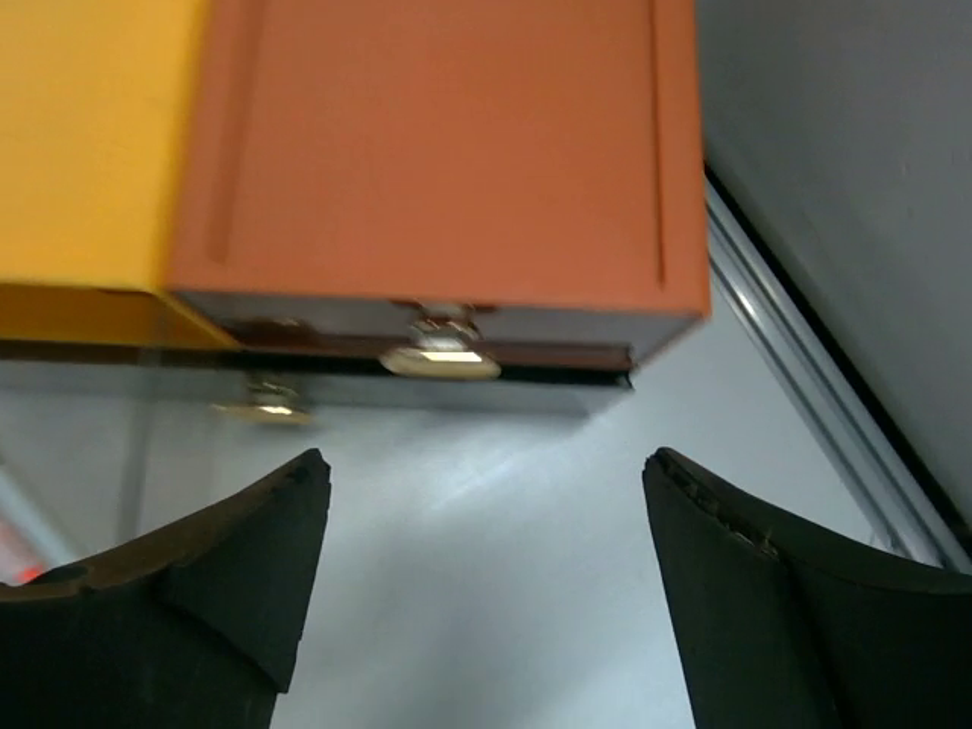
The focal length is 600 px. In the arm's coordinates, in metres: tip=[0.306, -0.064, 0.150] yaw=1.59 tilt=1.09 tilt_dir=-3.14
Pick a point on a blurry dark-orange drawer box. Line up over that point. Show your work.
Blurry dark-orange drawer box: at (441, 151)
Going straight down, the gripper lands at: (478, 491)
Error right in the image ~ -0.014 m
Error up in the image ~ 0.101 m
Image right, in the arm's axes = (cos(yaw), sin(yaw)) = (cos(1.59), sin(1.59)) = (-0.019, 1.000)
Image up, in the arm's axes = (-sin(yaw), cos(yaw)) = (-1.000, -0.019)
Move = error right * image right + error up * image up = -0.014 * (-0.019, 1.000) + 0.101 * (-1.000, -0.019) = (-0.101, -0.016) m
New position = tip + move = (0.306, -0.064) + (-0.101, -0.016) = (0.205, -0.080) m
Distance to move = sqrt((-0.101)**2 + (-0.016)**2) = 0.102 m
Lined up before the move (within 0.02 m)? 0.102 >= 0.02, so no
